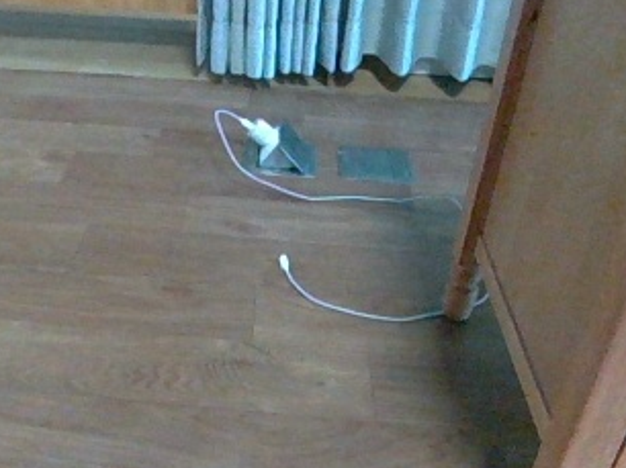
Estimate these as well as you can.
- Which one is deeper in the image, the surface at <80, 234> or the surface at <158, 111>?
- The surface at <158, 111> is further.
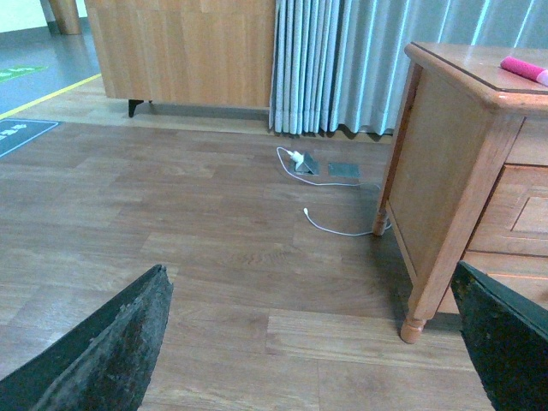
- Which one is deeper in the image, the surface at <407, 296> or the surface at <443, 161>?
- The surface at <407, 296> is further.
